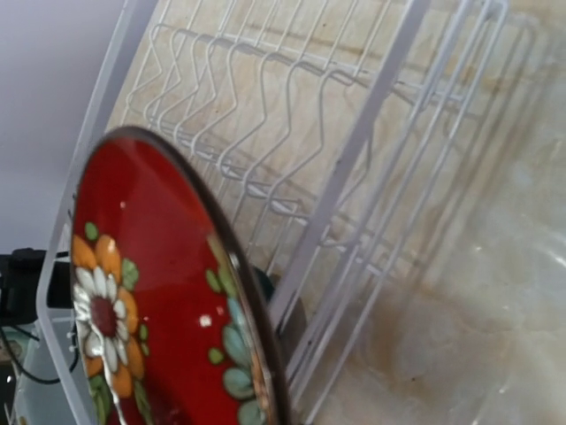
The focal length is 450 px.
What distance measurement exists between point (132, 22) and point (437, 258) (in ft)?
1.886

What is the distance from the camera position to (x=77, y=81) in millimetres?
635

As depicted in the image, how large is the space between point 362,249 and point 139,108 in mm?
407

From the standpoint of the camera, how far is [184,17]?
1.743 ft

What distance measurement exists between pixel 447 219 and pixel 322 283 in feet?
0.335

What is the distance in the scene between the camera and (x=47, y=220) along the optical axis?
725 millimetres

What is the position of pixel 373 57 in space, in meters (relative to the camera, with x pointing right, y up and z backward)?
(0.068, 0.111, -0.311)

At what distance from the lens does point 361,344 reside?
0.285 m

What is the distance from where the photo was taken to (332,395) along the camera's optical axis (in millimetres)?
294

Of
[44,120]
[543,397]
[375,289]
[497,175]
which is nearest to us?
[543,397]

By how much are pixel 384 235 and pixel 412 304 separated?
4.8 cm

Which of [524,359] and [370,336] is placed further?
[370,336]

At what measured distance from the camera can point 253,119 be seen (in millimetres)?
399

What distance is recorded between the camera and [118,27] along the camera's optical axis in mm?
380

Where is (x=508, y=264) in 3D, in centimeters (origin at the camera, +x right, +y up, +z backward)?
(12.3, -2.7, -22.5)

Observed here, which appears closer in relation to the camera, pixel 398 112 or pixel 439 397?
pixel 439 397

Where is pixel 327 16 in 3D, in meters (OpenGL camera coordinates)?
(0.040, 0.160, -0.350)

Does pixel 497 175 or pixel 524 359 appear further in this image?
pixel 497 175

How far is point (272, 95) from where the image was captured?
38.5 centimetres

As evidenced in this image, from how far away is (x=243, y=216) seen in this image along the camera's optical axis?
1.274 ft

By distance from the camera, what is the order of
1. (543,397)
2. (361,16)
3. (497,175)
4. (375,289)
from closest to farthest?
(543,397)
(497,175)
(375,289)
(361,16)

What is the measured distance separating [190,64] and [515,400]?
45.4 centimetres

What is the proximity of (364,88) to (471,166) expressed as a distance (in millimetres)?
103
